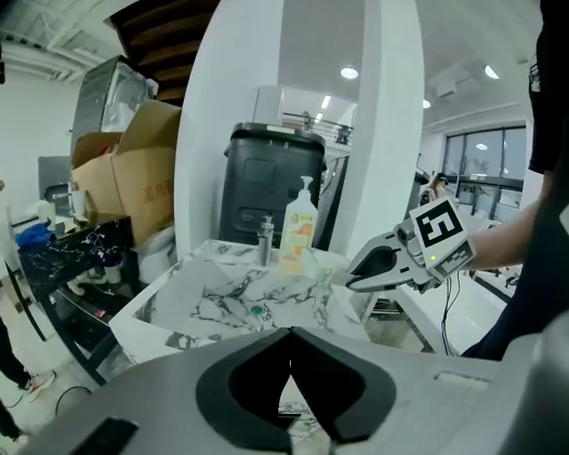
Q: Identify whichever of point (155, 270) and the tall black bin located at (269, 183) lies farther from the camera.
[A] the tall black bin located at (269, 183)
[B] point (155, 270)
A: B
Q: Along the viewing direction, how far away is the sink located at (215, 297)?
[A] 115.4 centimeters
[B] 52.4 centimeters
[C] 23.8 centimeters
A: B
Q: need distance the sink located at (215, 297) to the tall black bin located at (269, 183)
[A] 109.4 centimeters
[B] 59.6 centimeters
A: B
Q: Give the range difference of point (212, 233) relative to point (415, 136).
[A] 224.5 centimeters
[B] 37.5 centimeters
[C] 68.1 centimeters
[D] 123.7 centimeters
A: C
Q: Let me know the depth of point (436, 164).
[A] 248.2 centimeters
[B] 450.7 centimeters
A: B
Q: does point (202, 318) exceed 70 centimeters in distance from the camera
[A] No
[B] Yes
A: A
